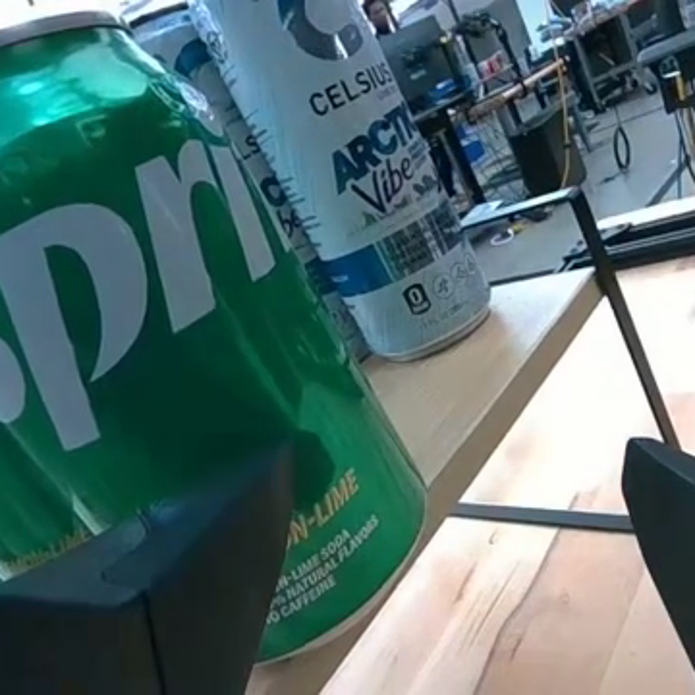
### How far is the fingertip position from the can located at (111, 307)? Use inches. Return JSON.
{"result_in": 2.5}

